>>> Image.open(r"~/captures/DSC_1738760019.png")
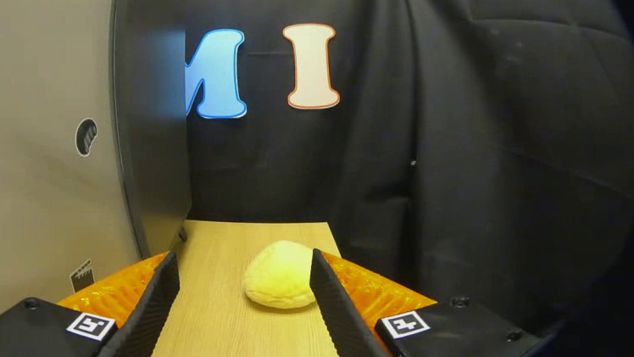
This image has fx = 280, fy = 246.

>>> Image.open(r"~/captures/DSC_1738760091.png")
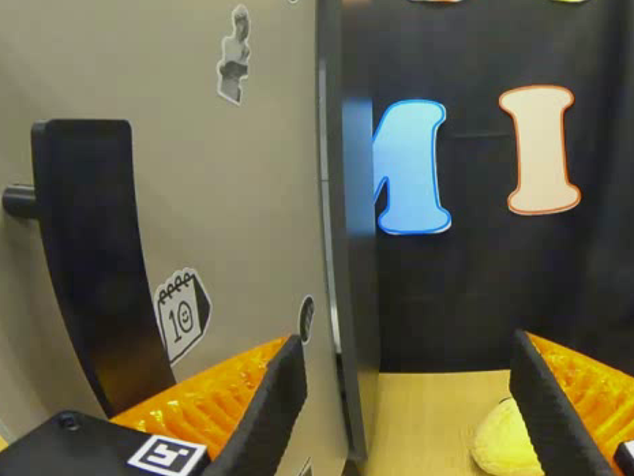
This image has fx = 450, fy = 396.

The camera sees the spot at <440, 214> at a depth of 847mm.
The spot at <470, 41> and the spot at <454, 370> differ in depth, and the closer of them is the spot at <470, 41>.
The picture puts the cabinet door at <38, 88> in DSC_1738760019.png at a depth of 121mm.
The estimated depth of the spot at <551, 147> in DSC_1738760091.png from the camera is 797mm.
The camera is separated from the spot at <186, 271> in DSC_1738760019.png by 527mm.
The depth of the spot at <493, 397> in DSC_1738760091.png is 753mm.
